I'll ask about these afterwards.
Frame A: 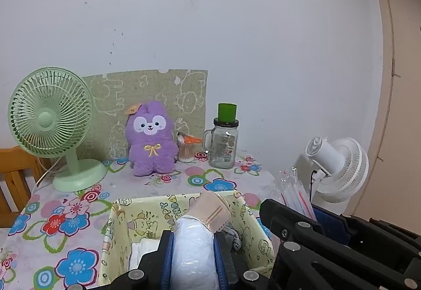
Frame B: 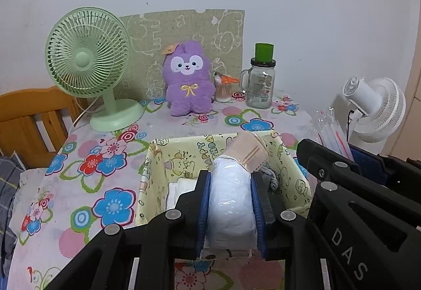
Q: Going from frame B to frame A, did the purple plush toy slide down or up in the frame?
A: down
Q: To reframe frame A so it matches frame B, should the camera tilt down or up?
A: down
